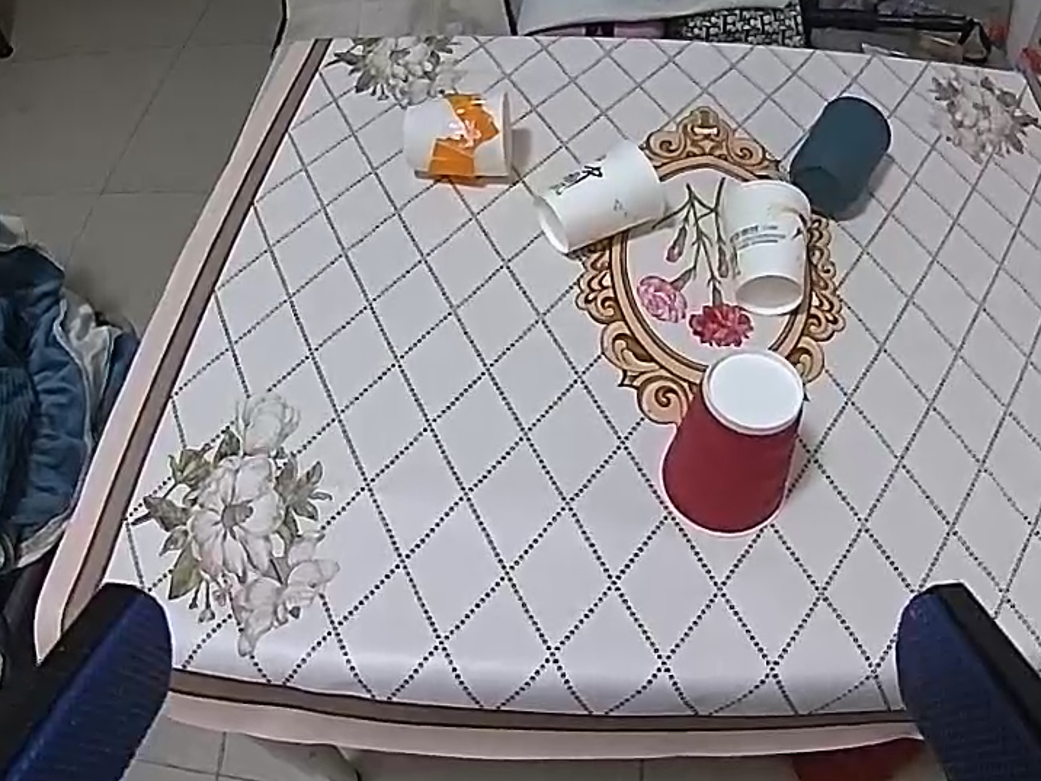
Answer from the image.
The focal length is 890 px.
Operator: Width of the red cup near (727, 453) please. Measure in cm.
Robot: ~7 centimeters
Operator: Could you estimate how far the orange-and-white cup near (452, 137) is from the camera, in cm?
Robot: ~74 centimeters
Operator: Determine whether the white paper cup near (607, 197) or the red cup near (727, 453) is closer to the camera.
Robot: The red cup
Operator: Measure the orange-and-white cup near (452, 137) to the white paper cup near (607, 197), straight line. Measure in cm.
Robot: ~15 centimeters
